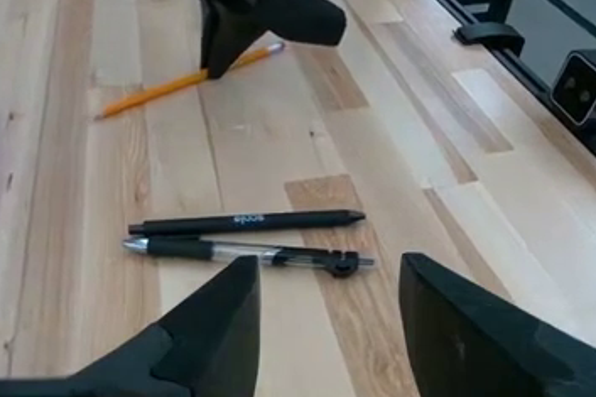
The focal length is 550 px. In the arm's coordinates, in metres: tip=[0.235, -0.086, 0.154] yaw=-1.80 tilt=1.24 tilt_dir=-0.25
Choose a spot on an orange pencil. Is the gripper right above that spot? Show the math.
Orange pencil: at (119, 105)
Going straight down, the gripper lands: below the image
Gap right in the image ≈ -0.136 m
Gap up in the image ≈ 0.300 m
Image right, in the arm's axes = (cos(yaw), sin(yaw)) = (cos(-1.80), sin(-1.80)) = (-0.227, -0.974)
Image up, in the arm's axes = (-sin(yaw), cos(yaw)) = (0.974, -0.227)
Move = gap right · image right + gap up · image up = -0.136 · (-0.227, -0.974) + 0.300 · (0.974, -0.227) = (0.323, 0.064) m
Target = tip + move = (0.235, -0.086) + (0.323, 0.064) = (0.558, -0.022) m
Length of the move = √(0.323² + 0.064²) = 0.329 m
Lined up (within 0.02 m)? 0.329 ≥ 0.02, so no
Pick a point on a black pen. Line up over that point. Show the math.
Black pen: at (340, 262)
Going straight down, the gripper lands: below the image
Gap right in the image ≈ 0.026 m
Gap up in the image ≈ 0.142 m
Image right, in the arm's axes = (cos(yaw), sin(yaw)) = (cos(-1.80), sin(-1.80)) = (-0.227, -0.974)
Image up, in the arm's axes = (-sin(yaw), cos(yaw)) = (0.974, -0.227)
Move = gap right · image right + gap up · image up = 0.026 · (-0.227, -0.974) + 0.142 · (0.974, -0.227) = (0.132, -0.058) m
Target = tip + move = (0.235, -0.086) + (0.132, -0.058) = (0.367, -0.144) m
Length of the move = √(0.132² + (-0.058)²) = 0.144 m
Lined up to begin with (within 0.02 m)? 0.144 ≥ 0.02, so no
